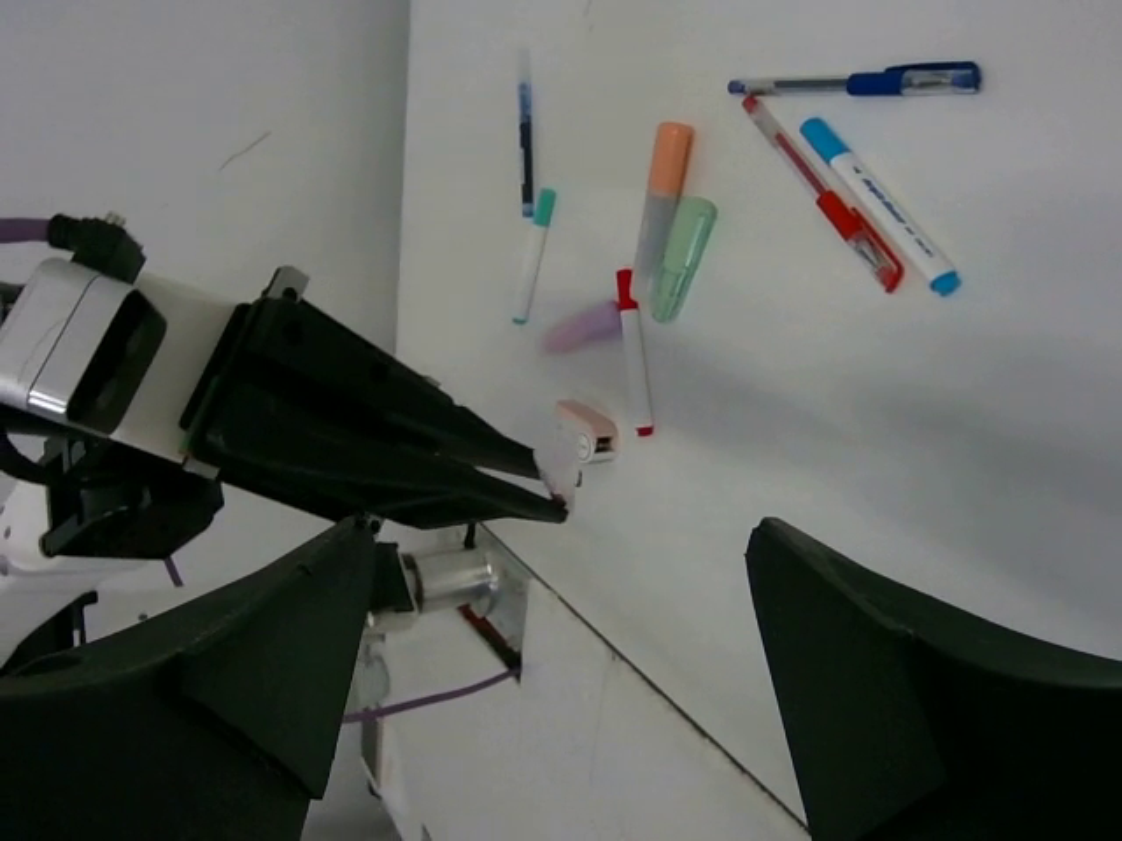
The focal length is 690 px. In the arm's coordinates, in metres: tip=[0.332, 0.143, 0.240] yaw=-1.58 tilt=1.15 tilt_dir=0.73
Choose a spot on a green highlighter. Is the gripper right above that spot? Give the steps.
Green highlighter: pixel (695, 218)
Going straight down, the gripper lands at: (1056, 439)
Error right in the picture: about -0.208 m
Error up in the picture: about 0.121 m
Picture right, in the arm's axes = (cos(yaw), sin(yaw)) = (cos(-1.58), sin(-1.58)) = (-0.009, -1.000)
Picture up, in the arm's axes = (-sin(yaw), cos(yaw)) = (1.000, -0.009)
Move = error right * picture right + error up * picture up = -0.208 * (-0.009, -1.000) + 0.121 * (1.000, -0.009) = (0.123, 0.207) m
Target = tip + move = (0.332, 0.143) + (0.123, 0.207) = (0.455, 0.350) m
Distance to move = sqrt(0.123^2 + 0.207^2) = 0.241 m
Lined up (within 0.02 m)? 0.241 >= 0.02, so no
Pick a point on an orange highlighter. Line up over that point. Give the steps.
Orange highlighter: pixel (675, 135)
Going straight down, the gripper lands at: (1056, 439)
Error right in the picture: about -0.217 m
Error up in the picture: about 0.173 m
Picture right, in the arm's axes = (cos(yaw), sin(yaw)) = (cos(-1.58), sin(-1.58)) = (-0.009, -1.000)
Picture up, in the arm's axes = (-sin(yaw), cos(yaw)) = (1.000, -0.009)
Move = error right * picture right + error up * picture up = -0.217 * (-0.009, -1.000) + 0.173 * (1.000, -0.009) = (0.175, 0.215) m
Target = tip + move = (0.332, 0.143) + (0.175, 0.215) = (0.507, 0.358) m
Distance to move = sqrt(0.175^2 + 0.215^2) = 0.277 m
Lined up already (within 0.02 m)? 0.277 >= 0.02, so no
